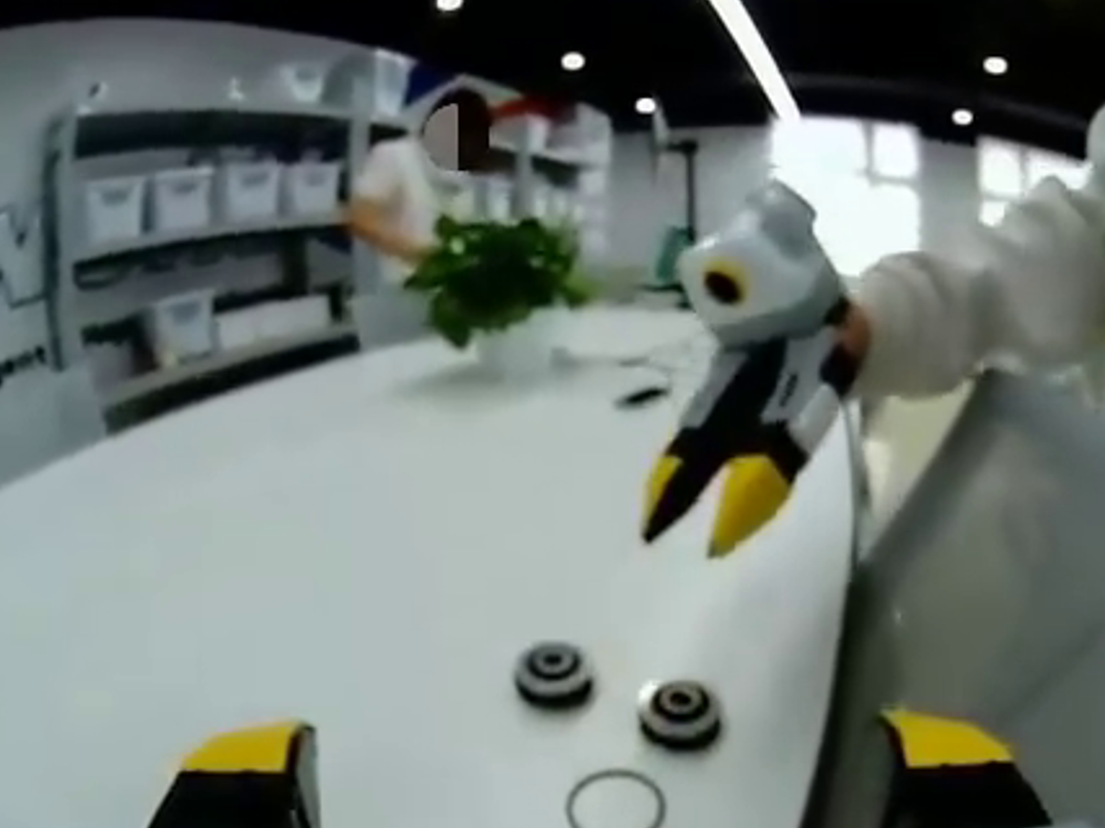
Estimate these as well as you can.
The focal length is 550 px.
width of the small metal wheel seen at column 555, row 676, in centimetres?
4.0 centimetres
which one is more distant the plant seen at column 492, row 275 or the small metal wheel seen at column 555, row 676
The plant
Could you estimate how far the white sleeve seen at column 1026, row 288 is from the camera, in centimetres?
26.9 centimetres
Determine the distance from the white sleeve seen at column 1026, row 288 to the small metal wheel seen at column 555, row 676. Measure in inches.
15.5 inches
